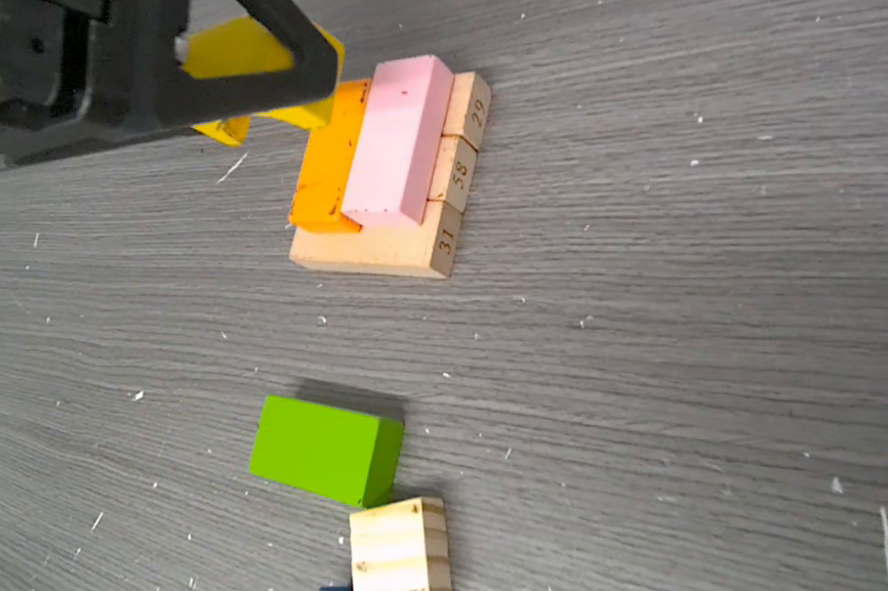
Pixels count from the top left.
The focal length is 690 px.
<question>What is the real-world size of the pink block at (392,168) at its longest?
(1) 6.3 cm
(2) 13.6 cm</question>
<answer>(1)</answer>
<question>Estimate the true distance between the green block at (324,450) and the orange block at (330,142).
(1) 11.2 cm
(2) 5.7 cm</question>
<answer>(1)</answer>
